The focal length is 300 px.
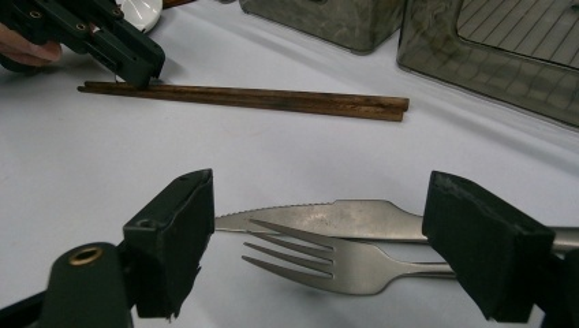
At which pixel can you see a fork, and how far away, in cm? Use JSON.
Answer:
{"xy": [328, 263], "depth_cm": 12.9}

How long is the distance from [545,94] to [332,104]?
0.112 m

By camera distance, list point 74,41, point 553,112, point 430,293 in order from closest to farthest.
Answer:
point 430,293, point 553,112, point 74,41

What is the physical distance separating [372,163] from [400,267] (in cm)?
5.6

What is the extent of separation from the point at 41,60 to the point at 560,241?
338 millimetres

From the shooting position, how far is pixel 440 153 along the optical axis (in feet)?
0.513

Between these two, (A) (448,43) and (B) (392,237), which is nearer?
(B) (392,237)

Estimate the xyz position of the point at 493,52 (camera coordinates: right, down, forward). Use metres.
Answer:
(0.110, -0.060, 0.158)

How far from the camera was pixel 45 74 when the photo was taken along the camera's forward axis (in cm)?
26.8

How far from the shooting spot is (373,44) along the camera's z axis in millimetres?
215

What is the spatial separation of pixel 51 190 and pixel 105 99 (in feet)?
0.276

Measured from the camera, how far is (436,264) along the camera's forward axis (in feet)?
0.395

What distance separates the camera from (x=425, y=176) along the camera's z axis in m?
0.149

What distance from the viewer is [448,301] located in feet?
0.373

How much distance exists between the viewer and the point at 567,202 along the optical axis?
0.430 feet

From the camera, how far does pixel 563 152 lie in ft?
0.482

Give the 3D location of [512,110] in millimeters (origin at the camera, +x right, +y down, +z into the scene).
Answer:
(128, -31, 168)

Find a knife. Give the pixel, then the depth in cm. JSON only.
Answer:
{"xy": [342, 216], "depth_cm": 14.2}

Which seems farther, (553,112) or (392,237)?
(553,112)
